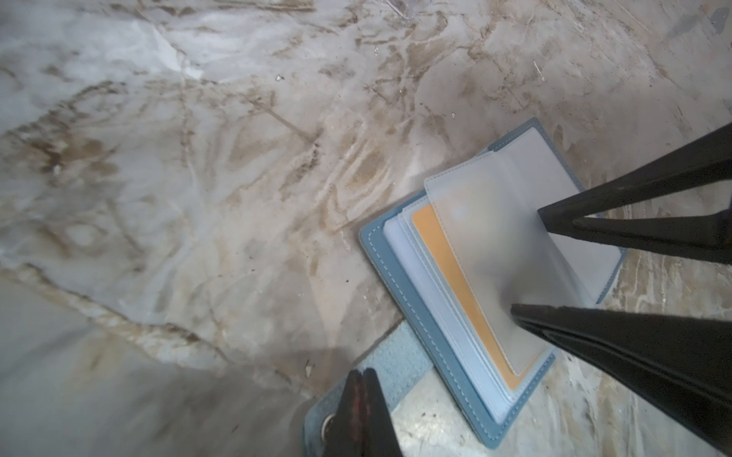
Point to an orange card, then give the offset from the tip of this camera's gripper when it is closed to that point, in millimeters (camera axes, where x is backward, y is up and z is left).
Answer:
(454, 269), offset (-26, 38, -44)

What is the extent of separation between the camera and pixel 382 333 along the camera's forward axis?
0.109 meters

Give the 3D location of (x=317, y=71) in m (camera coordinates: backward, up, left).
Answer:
(-0.136, 0.083, 0.023)

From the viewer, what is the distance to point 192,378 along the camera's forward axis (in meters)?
0.086

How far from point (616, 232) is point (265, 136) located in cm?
16.8

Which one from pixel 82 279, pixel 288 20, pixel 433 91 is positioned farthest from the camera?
pixel 433 91

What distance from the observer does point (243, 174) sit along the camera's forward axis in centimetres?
10.9

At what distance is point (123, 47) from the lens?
4.25 inches

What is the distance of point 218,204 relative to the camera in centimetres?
10.3

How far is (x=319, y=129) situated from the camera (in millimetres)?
127

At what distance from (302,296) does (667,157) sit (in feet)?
0.482

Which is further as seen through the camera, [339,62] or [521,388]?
[339,62]

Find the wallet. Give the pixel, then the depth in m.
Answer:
(423,316), 0.111 m

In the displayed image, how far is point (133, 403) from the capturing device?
80 millimetres

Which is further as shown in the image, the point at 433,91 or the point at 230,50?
the point at 433,91

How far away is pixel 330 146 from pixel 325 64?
48mm

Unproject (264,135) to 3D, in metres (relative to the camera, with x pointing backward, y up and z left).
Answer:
(-0.117, 0.044, 0.044)

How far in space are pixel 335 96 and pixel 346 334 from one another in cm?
11.1

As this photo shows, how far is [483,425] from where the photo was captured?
108mm
